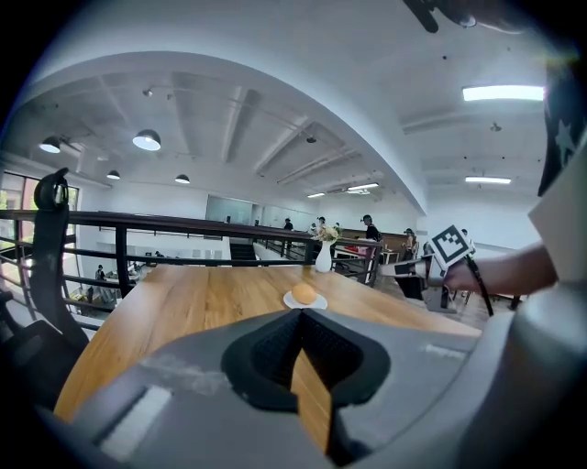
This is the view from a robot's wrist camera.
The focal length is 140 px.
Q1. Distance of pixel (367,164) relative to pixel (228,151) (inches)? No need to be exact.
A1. 191 in

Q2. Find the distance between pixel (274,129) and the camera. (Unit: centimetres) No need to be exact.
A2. 320 cm

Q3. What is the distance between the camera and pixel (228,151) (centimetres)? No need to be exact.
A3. 443 cm

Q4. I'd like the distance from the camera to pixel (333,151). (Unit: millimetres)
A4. 3571 mm

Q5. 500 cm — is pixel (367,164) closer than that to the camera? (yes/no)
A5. yes

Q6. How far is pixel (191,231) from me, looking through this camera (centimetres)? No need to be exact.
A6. 66 cm

